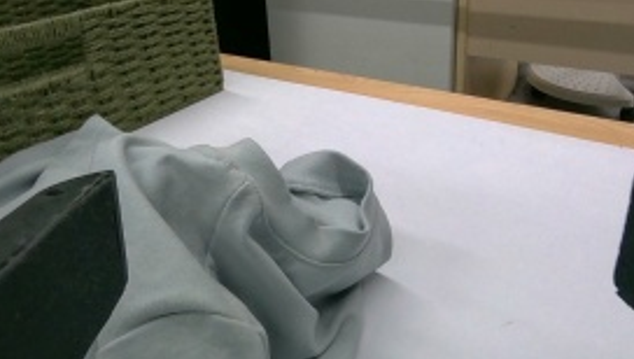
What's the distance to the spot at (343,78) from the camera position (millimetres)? 630 mm
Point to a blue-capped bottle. not in the image
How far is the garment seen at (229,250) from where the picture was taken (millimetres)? 204 mm
